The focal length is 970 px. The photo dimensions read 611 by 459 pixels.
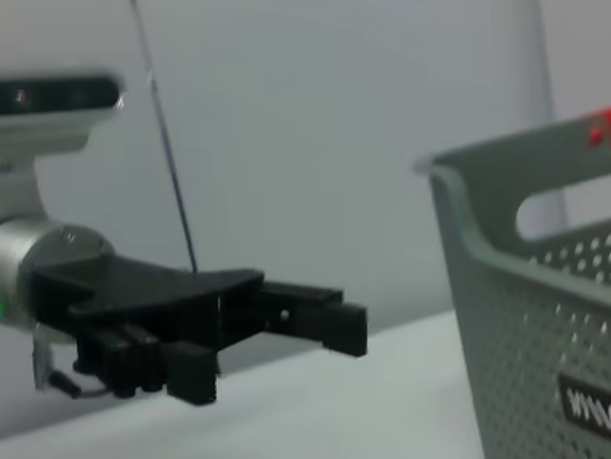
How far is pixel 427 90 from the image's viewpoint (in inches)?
35.68

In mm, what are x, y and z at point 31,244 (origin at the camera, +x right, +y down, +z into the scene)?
(-134, 7, 469)

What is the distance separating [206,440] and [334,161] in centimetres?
30.6

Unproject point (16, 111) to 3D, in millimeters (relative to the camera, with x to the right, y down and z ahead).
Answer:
(-141, -58, 472)

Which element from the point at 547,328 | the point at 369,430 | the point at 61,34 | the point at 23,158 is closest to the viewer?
the point at 547,328

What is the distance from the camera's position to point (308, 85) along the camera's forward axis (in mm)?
879

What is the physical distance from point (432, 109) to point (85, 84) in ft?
1.563

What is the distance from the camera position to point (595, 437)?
0.408m

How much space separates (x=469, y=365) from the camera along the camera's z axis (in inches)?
20.73

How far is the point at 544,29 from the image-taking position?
89.7cm

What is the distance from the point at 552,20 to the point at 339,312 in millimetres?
526

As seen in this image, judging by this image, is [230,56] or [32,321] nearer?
[32,321]

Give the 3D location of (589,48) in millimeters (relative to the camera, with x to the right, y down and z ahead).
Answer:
(235, -150, 845)

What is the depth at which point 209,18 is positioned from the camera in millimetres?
844

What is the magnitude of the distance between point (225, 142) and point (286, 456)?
1.052ft

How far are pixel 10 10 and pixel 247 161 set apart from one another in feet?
0.784

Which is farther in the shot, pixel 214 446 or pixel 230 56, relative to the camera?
pixel 230 56

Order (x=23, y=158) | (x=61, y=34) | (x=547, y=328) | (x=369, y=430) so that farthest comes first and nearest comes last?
(x=61, y=34), (x=369, y=430), (x=23, y=158), (x=547, y=328)

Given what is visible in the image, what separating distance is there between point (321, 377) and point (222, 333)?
356mm

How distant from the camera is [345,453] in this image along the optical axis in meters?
0.649

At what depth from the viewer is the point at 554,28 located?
0.882 m

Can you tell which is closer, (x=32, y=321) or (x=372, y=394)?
(x=32, y=321)

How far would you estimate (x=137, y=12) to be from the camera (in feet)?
2.715
